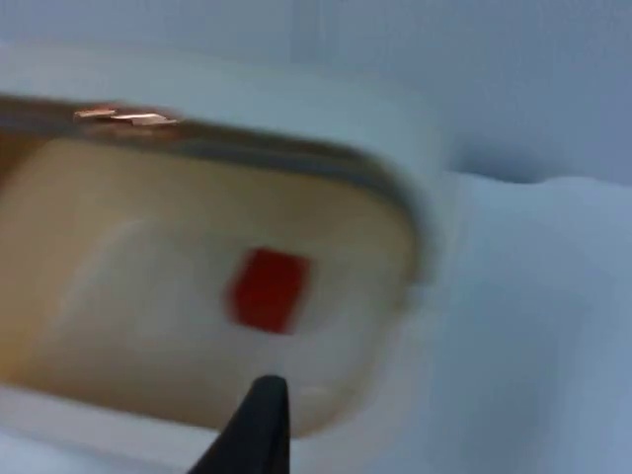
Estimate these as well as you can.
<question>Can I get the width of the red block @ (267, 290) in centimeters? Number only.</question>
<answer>5.2</answer>
